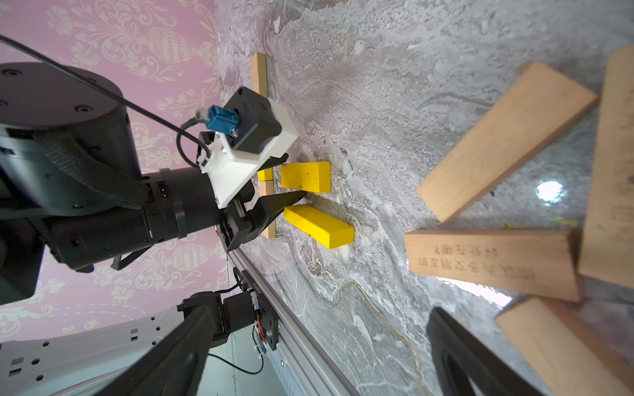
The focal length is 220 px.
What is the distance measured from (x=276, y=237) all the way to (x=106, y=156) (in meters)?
0.262

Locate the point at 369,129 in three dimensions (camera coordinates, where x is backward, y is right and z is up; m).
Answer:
(-0.184, 0.043, 0.050)

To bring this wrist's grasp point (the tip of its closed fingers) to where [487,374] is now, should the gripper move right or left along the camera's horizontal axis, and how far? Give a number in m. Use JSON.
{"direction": "right", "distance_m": 0.048}

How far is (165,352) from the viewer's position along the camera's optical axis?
6.9 centimetres

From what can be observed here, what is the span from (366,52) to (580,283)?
179 millimetres

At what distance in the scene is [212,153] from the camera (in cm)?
16.0

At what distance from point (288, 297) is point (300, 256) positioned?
0.092 metres

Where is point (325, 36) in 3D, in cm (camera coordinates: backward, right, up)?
(-21.9, 0.9, 14.5)

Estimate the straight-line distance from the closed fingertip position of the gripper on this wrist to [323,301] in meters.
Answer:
0.185

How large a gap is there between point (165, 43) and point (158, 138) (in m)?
0.233

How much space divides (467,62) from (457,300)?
130 mm

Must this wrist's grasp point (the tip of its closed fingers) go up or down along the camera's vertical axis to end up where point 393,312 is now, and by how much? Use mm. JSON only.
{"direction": "down", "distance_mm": 38}

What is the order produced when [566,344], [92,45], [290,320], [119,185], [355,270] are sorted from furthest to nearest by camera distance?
[92,45] > [290,320] > [355,270] > [119,185] > [566,344]

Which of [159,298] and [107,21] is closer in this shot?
[107,21]

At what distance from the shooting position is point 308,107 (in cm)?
25.5

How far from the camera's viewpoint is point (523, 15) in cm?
10.2

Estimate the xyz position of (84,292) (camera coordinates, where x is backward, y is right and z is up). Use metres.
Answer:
(-0.568, -0.593, -0.236)

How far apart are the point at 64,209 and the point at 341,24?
0.238m

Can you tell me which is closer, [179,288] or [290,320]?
[290,320]

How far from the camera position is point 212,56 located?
2.121ft

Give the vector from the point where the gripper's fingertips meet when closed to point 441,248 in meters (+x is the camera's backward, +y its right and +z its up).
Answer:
(-0.034, 0.072, 0.021)

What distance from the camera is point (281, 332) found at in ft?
1.276

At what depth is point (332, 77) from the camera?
0.216 meters

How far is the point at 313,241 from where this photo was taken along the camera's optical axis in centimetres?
27.2

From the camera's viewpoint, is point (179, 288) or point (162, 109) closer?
point (162, 109)

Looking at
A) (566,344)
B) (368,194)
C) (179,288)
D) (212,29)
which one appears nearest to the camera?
(566,344)

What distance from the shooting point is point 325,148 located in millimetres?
236
